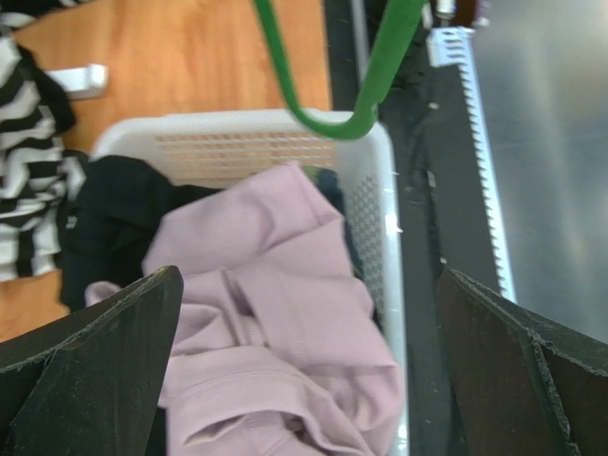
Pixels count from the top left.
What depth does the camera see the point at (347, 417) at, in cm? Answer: about 31.9 centimeters
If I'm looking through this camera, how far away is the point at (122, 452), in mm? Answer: about 105 millimeters
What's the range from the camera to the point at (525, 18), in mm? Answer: about 532 millimeters
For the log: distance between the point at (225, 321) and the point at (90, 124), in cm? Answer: about 36.0 centimeters
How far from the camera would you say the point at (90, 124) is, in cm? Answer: about 53.4 centimeters
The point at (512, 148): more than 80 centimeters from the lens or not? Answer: no
